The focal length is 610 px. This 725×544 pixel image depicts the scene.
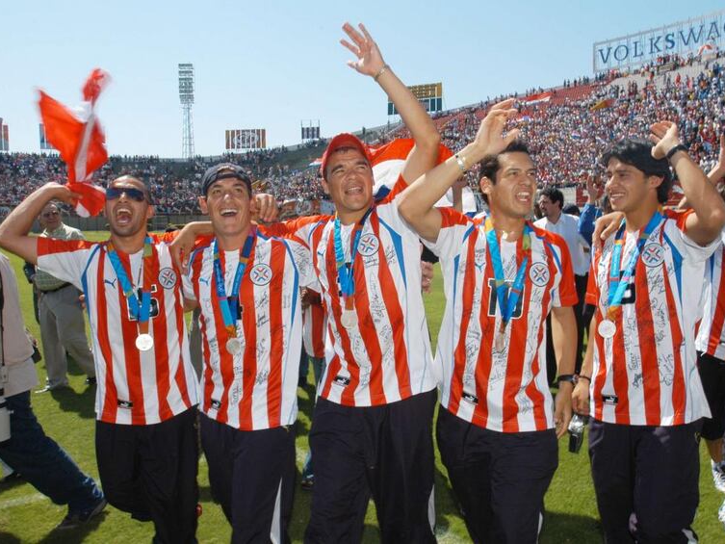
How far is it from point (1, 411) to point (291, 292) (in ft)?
7.38

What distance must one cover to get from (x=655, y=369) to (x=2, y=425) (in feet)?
13.4

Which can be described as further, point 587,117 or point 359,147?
point 587,117

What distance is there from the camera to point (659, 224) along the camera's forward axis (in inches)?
131

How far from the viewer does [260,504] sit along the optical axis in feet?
10.4

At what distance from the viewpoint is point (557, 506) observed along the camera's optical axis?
14.5 ft

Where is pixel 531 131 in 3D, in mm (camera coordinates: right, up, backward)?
(13458, 11164, -48541)

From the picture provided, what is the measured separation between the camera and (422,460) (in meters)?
3.23

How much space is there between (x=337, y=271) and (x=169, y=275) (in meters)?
1.10

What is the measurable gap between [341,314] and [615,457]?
166 centimetres

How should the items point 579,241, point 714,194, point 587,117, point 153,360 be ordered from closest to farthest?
point 714,194, point 153,360, point 579,241, point 587,117

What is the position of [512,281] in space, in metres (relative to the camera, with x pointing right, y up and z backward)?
(0.78, -0.05, -3.19)

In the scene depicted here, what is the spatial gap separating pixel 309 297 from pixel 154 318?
1198 millimetres

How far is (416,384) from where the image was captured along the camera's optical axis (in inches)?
128

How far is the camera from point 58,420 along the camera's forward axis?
21.5ft

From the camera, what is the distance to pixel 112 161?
2483 inches

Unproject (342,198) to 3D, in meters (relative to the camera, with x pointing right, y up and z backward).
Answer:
(-0.11, 0.41, -3.40)

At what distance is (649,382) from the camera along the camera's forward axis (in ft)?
10.5

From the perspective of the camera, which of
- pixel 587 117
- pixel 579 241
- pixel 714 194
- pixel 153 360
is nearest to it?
pixel 714 194

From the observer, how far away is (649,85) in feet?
143

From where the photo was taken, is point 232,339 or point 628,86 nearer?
point 232,339

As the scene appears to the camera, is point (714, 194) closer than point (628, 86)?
Yes

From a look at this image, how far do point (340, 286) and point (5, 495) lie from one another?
356 cm
